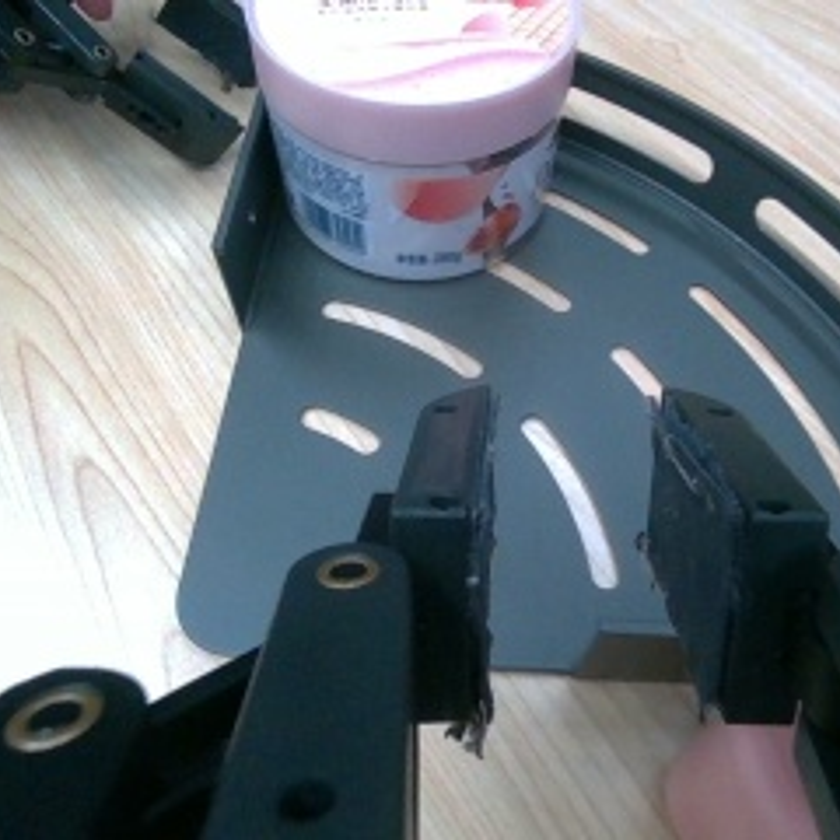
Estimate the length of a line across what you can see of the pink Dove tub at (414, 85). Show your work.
Actual size ~ 8.1 cm
Opposite edges: (278, 140), (554, 140)
Size in the image = 554 - 278 = 276 px
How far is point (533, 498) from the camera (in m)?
0.22
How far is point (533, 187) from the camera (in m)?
0.24
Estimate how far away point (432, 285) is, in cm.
25.5
